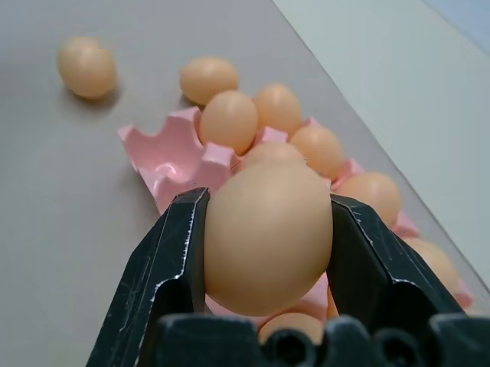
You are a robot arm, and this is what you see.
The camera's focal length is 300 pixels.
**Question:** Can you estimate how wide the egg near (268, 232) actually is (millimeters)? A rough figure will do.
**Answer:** approx. 35 millimeters

